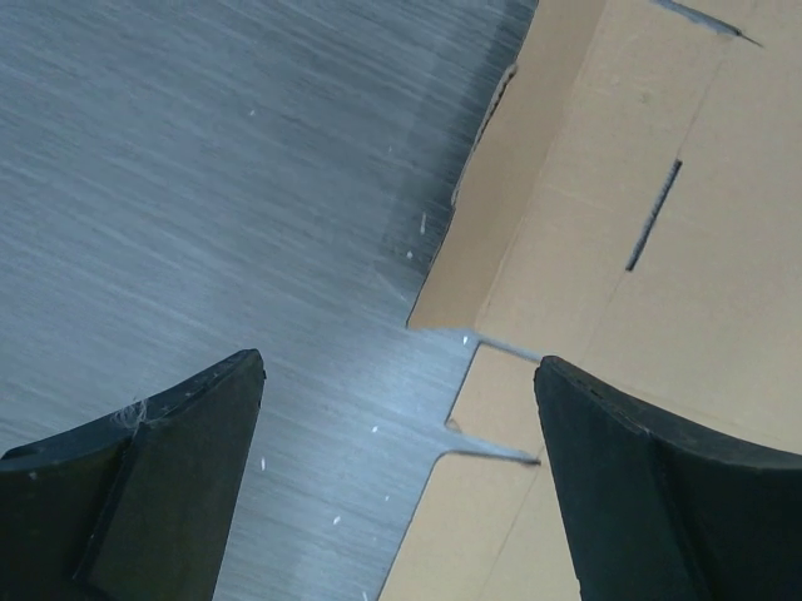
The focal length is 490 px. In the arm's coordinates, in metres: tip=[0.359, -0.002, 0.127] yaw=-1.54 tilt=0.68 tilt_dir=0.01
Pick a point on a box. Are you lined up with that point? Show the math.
Box: at (624, 237)
Spot straight below the gripper: (392, 290)
Error right in the picture ≈ 0.122 m
Error up in the picture ≈ 0.029 m
Picture right, in the arm's axes = (cos(yaw), sin(yaw)) = (cos(-1.54), sin(-1.54)) = (0.031, -1.000)
Picture up, in the arm's axes = (-sin(yaw), cos(yaw)) = (1.000, 0.031)
Move = error right · picture right + error up · picture up = 0.122 · (0.031, -1.000) + 0.029 · (1.000, 0.031) = (0.033, -0.121) m
New position = tip + move = (0.359, -0.002) + (0.033, -0.121) = (0.392, -0.123) m
Distance to move = √(0.033² + (-0.121)²) = 0.125 m
Lined up (within 0.02 m)? 0.125 ≥ 0.02, so no
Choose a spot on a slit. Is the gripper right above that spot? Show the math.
Slit: at (678, 163)
Spot straight below the gripper: (392, 290)
Error right in the picture ≈ 0.146 m
Error up in the picture ≈ 0.068 m
Picture right, in the arm's axes = (cos(yaw), sin(yaw)) = (cos(-1.54), sin(-1.54)) = (0.031, -1.000)
Picture up, in the arm's axes = (-sin(yaw), cos(yaw)) = (1.000, 0.031)
Move = error right · picture right + error up · picture up = 0.146 · (0.031, -1.000) + 0.068 · (1.000, 0.031) = (0.073, -0.144) m
New position = tip + move = (0.359, -0.002) + (0.073, -0.144) = (0.432, -0.146) m
Distance to move = √(0.073² + (-0.144)²) = 0.161 m
Lined up (within 0.02 m)? 0.161 ≥ 0.02, so no
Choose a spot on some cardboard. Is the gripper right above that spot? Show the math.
Cardboard: at (485, 535)
Spot straight below the gripper: (392, 290)
Error right in the picture ≈ 0.057 m
Error up in the picture ≈ -0.152 m
Picture right, in the arm's axes = (cos(yaw), sin(yaw)) = (cos(-1.54), sin(-1.54)) = (0.031, -1.000)
Picture up, in the arm's axes = (-sin(yaw), cos(yaw)) = (1.000, 0.031)
Move = error right · picture right + error up · picture up = 0.057 · (0.031, -1.000) + (-0.152) · (1.000, 0.031) = (-0.150, -0.062) m
New position = tip + move = (0.359, -0.002) + (-0.150, -0.062) = (0.209, -0.064) m
Distance to move = √((-0.150)² + (-0.062)²) = 0.162 m
Lined up (within 0.02 m)? 0.162 ≥ 0.02, so no
